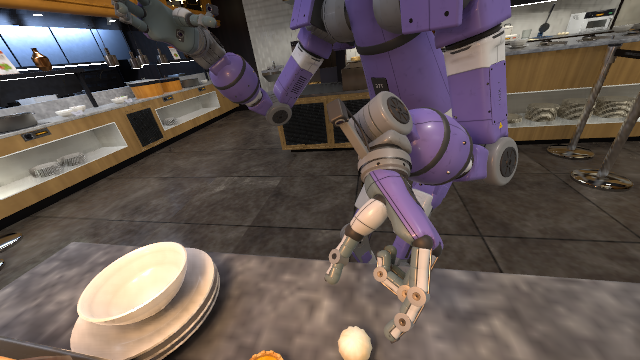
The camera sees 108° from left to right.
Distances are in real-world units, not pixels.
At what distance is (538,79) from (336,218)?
7.136 ft

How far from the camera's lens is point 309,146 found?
9.327 ft

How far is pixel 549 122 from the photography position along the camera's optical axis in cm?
228.7

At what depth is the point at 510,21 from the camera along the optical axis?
13.577ft

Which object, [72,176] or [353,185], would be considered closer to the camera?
[353,185]

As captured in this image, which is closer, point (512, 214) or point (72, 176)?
point (512, 214)

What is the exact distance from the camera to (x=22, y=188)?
2.299m

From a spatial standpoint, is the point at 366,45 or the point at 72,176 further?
the point at 72,176

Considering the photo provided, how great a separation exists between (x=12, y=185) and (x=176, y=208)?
1.836 meters

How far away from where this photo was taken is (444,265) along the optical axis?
51.67 inches

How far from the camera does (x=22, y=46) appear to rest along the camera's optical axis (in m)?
3.862

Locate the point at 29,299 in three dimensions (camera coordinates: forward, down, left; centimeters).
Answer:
(39.7, 20.2, 49.1)

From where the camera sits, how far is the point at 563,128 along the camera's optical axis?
2225mm

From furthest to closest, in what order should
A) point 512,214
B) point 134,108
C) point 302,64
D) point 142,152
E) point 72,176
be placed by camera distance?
point 142,152 → point 134,108 → point 72,176 → point 512,214 → point 302,64

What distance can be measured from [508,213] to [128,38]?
7976 millimetres

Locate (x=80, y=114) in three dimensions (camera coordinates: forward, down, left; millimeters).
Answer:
(2741, -763, 2791)

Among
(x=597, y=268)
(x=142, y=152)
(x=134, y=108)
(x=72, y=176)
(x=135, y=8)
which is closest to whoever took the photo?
(x=135, y=8)

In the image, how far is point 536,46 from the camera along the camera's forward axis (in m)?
2.124

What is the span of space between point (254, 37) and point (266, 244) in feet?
16.489

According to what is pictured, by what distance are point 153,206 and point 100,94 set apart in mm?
2459

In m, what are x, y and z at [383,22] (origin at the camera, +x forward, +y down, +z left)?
(0.467, -0.313, -0.126)

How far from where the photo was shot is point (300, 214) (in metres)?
1.881

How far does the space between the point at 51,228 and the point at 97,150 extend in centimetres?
147.2
